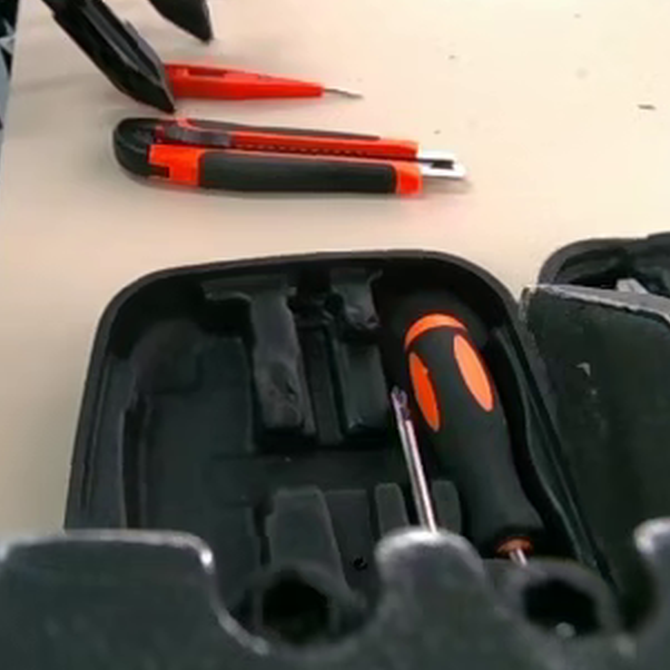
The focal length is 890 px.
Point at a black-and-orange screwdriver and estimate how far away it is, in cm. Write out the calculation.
Pixel: (459, 415)
Endpoints: (424, 445), (504, 418)
Size in the image = √((504 − 424)² + (445 − 418)²) = 84 px
True size ≈ 2.5 cm
Depth = focal length × true size / size in the image = 890 × 2.5 / 84 = 26.5 cm
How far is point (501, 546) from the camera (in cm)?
23.8
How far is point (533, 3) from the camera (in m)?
0.51
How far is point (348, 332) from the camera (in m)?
0.30
